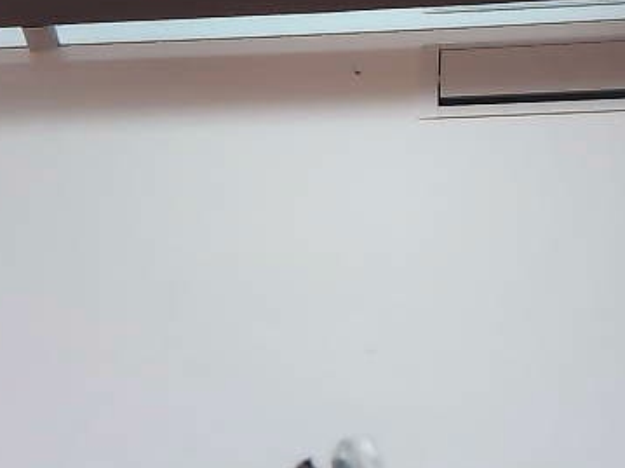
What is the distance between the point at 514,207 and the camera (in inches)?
15.52

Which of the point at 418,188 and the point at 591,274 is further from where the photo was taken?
the point at 418,188

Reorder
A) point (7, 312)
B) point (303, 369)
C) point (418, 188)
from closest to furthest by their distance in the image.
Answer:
point (303, 369)
point (7, 312)
point (418, 188)

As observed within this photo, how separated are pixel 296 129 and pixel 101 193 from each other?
12.0 centimetres

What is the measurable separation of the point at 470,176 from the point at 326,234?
88 millimetres

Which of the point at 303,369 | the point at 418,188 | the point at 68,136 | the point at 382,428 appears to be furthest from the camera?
the point at 68,136

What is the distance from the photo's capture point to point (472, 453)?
27.7cm

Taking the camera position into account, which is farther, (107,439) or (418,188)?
(418,188)

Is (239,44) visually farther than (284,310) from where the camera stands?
Yes

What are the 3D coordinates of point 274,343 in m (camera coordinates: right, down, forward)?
(-0.015, 0.045, 0.337)

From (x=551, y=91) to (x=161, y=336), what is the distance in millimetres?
294

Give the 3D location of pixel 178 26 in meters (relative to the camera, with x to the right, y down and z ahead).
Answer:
(-0.111, -0.172, 0.662)

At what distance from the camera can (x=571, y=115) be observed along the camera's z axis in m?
0.466

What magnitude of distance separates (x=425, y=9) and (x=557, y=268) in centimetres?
31.8

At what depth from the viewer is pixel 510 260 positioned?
1.183ft

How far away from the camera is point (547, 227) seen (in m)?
0.377

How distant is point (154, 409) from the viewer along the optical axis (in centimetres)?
31.6

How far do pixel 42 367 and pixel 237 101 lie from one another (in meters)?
0.246

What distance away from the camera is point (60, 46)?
658 millimetres

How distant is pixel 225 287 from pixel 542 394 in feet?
0.495

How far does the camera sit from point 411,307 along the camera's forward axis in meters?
0.344

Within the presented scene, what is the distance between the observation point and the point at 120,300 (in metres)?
0.374

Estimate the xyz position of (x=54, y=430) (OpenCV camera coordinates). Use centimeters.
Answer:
(-9.4, 7.2, 31.4)
